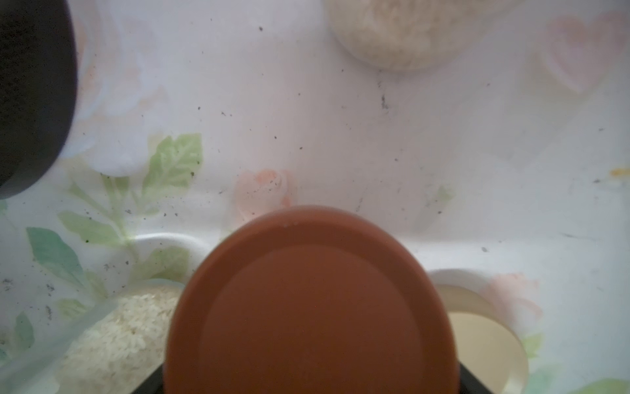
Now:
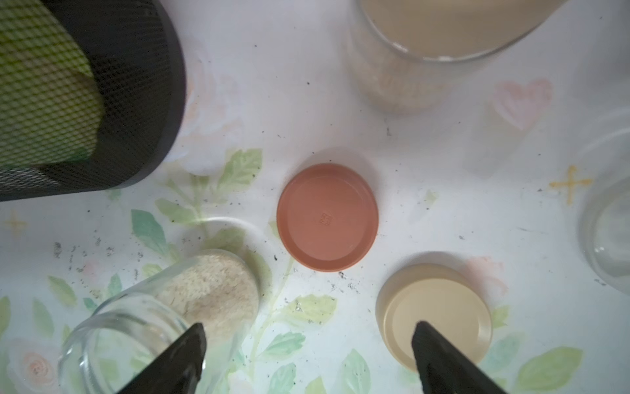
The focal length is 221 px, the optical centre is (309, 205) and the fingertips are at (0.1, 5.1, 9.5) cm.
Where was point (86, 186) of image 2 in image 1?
out of view
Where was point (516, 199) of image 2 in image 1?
[563, 195]
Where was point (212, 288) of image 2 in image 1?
[148, 340]
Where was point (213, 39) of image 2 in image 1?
out of view
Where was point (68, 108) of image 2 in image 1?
out of view
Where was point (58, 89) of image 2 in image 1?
out of view
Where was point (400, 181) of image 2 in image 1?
[401, 175]
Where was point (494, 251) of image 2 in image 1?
[527, 266]
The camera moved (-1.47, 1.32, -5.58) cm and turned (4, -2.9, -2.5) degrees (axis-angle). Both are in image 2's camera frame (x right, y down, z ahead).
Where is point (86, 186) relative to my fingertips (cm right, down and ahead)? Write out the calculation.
In image 1: out of view, so can't triangulate
Estimated depth ≈ 18.5 cm
Right of the camera = (x − centre x) × depth / focal length = (86 − 309) × 18.5 / 221 = -18.7 cm
Down from the camera = (y − centre y) × depth / focal length = (186 − 205) × 18.5 / 221 = -1.6 cm
From the fingertips = (right, down, depth) − fingertips = (-18.7, -1.6, 18.5) − (0.1, 5.1, 9.5) = (-18.8, -6.7, 9.0) cm
Would the fingertips close on that exact spot? no
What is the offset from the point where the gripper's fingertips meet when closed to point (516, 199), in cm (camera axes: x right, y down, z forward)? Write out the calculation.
In image 1: (563, 195)
Lens distortion: small
Corrected for the turn = (563, 195) rotated by (-4, 2.9, 2.5) degrees = (591, 222)
Disparity in x = 591 − 516 = 75 px
Pixels from centre = 591 − 309 = 282 px
Depth = (focal length × move right − pixels from centre × move ahead) / disparity = (221 × (-1.47) − 282 × (-5.58)) / 75 = (-324.87 − (-1573.56)) / 75 = 1248.69 / 75 = 16.6 cm
Right of the camera = (x − centre x) × depth / focal length = (516 − 309) × 16.6 / 221 = 15.5 cm
Down from the camera = (y − centre y) × depth / focal length = (199 − 205) × 16.6 / 221 = -0.5 cm
From the fingertips = (right, down, depth) − fingertips = (15.5, -0.5, 16.6) − (0.1, 5.1, 9.5) = (15.4, -5.6, 7.1) cm
Would the fingertips close on that exact spot? no
